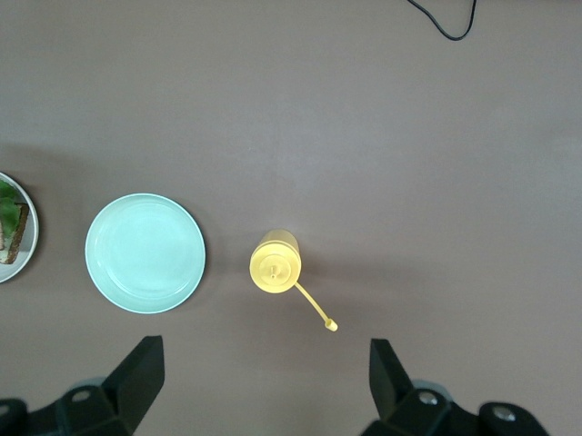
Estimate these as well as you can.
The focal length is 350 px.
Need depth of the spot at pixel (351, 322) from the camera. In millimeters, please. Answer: Looks like 595 mm.
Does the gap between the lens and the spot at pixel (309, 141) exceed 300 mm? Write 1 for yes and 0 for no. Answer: 1
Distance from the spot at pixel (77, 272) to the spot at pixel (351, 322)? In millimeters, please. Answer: Looks like 477 mm.
